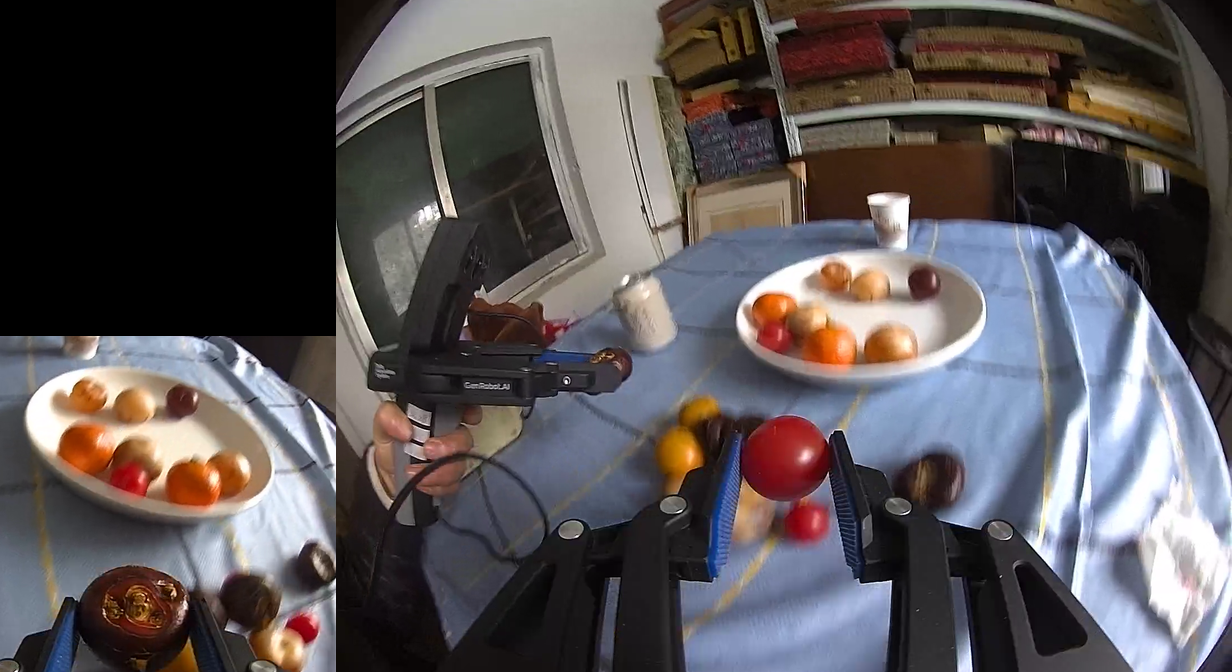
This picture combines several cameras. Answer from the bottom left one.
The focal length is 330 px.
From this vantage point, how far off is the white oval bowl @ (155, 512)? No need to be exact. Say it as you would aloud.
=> Two hundred thirty-five millimetres
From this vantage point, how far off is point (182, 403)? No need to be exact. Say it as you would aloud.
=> Three hundred seventy-seven millimetres
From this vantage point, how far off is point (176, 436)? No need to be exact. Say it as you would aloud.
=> Three hundred sixty-nine millimetres
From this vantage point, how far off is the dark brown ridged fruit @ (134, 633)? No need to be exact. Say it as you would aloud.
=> One hundred three millimetres
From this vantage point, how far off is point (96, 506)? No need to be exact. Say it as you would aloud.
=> Two hundred sixty-seven millimetres
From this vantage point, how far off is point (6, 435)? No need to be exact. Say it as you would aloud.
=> Three hundred one millimetres
